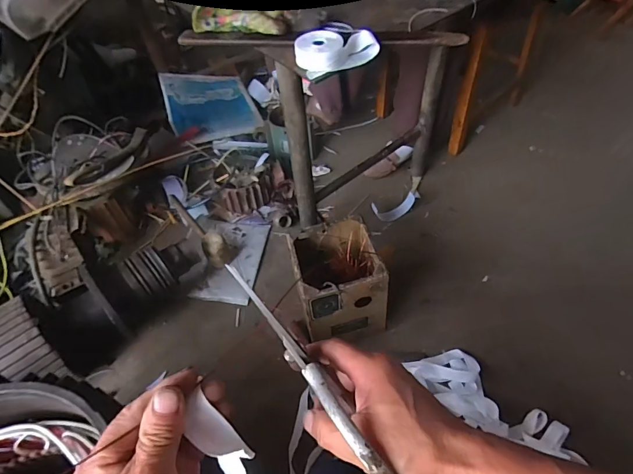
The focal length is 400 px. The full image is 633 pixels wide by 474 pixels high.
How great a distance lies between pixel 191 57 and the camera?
1969 mm

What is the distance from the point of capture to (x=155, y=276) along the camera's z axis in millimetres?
968

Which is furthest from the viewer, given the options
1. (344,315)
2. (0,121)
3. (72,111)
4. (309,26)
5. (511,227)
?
(511,227)

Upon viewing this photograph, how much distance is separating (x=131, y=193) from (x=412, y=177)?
3.027 feet

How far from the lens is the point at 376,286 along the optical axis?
0.839 metres

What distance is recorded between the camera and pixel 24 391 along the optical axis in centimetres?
50.1

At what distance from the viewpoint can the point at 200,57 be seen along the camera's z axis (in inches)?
76.30

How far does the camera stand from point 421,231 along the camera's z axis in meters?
1.202

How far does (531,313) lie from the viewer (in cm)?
101.6

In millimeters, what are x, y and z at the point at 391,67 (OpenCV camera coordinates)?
(274, -617, 1442)

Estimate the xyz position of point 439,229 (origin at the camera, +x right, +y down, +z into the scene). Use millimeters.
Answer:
(372, -22, 1198)

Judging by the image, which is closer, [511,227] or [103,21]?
[511,227]

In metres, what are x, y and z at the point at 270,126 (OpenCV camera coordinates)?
(-0.160, -0.389, 1.393)

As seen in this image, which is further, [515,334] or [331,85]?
[331,85]

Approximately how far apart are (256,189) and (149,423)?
1040mm

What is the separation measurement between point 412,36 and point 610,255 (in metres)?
1.047

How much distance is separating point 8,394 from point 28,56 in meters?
0.892

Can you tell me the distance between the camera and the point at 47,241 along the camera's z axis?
1005mm

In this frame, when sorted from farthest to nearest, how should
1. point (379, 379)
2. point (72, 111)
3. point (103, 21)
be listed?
point (103, 21) → point (72, 111) → point (379, 379)

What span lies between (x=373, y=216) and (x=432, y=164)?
0.304m

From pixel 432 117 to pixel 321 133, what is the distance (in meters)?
0.473

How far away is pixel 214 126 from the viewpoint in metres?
1.493

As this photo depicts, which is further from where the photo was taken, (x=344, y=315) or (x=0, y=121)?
(x=0, y=121)
